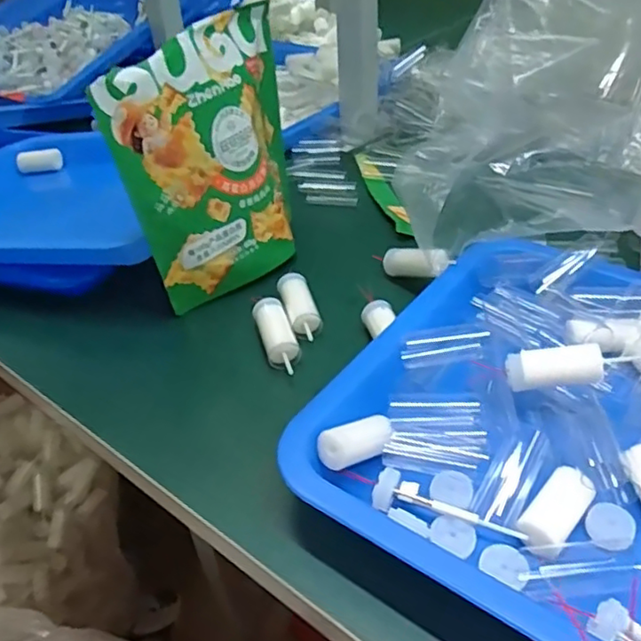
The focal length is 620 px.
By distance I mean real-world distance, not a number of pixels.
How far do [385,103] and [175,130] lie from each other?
1.133ft

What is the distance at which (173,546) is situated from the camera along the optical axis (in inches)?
40.77

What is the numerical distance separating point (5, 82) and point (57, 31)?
9.8cm

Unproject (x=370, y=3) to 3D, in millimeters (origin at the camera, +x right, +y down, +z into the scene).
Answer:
(48, -304, 593)

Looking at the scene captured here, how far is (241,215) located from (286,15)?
702 mm

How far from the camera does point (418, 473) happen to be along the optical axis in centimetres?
30.9

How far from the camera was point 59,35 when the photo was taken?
791mm

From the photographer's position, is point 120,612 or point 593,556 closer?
point 593,556

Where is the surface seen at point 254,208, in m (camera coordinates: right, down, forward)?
(-0.048, -0.081, 0.449)

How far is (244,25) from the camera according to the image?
1.445ft

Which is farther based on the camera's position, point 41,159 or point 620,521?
point 41,159

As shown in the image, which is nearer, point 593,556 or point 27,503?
point 593,556

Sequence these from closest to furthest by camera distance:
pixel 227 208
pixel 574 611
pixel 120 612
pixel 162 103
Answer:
pixel 574 611
pixel 162 103
pixel 227 208
pixel 120 612

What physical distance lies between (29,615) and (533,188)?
0.615 meters

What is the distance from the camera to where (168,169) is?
0.392 meters

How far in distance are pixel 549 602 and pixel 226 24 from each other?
39.6 cm

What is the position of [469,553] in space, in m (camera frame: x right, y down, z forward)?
(0.067, 0.106, 0.281)

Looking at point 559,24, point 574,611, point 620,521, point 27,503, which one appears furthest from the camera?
point 27,503

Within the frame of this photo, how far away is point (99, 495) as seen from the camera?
761 mm

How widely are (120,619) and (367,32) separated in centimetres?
81.2

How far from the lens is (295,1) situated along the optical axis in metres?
1.033

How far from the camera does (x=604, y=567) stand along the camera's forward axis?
0.861 ft

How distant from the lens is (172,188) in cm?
39.8
